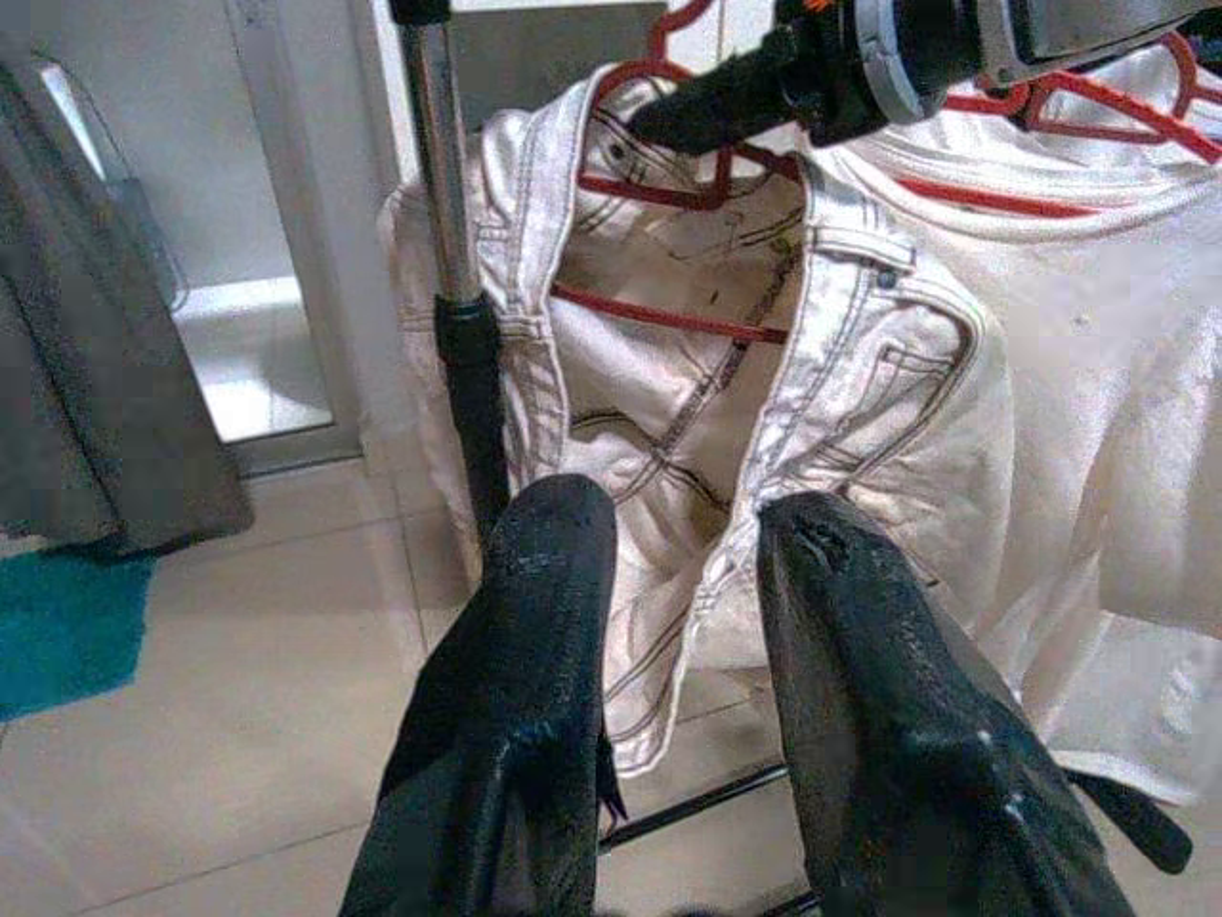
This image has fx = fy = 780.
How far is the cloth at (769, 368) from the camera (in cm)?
38.3
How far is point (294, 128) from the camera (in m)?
1.075
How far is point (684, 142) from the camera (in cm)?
34.8
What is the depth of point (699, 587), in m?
0.367
